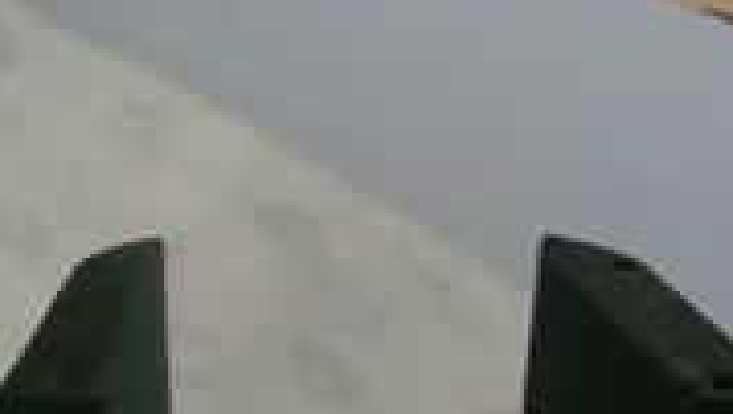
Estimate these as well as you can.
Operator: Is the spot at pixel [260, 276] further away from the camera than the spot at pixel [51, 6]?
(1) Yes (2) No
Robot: 2
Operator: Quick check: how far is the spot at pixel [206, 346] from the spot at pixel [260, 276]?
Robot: 3cm
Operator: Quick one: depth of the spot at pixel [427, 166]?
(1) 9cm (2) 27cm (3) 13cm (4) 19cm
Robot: 2
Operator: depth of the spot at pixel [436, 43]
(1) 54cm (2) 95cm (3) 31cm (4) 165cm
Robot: 3
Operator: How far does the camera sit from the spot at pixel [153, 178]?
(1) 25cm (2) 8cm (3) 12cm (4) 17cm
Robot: 1
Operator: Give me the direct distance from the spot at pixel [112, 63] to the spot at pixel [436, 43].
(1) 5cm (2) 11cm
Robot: 2
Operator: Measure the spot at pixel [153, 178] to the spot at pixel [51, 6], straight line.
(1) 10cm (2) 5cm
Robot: 1
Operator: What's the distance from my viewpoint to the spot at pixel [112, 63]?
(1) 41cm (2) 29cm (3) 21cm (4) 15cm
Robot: 2
